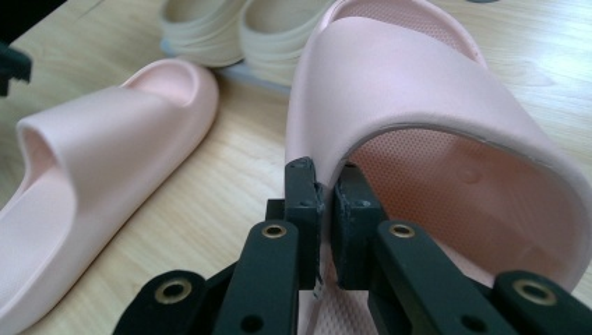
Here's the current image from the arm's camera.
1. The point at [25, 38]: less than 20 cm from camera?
no
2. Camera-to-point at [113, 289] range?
Looks like 21.6 cm.
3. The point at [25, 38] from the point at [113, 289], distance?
Somewhere around 43.9 cm.
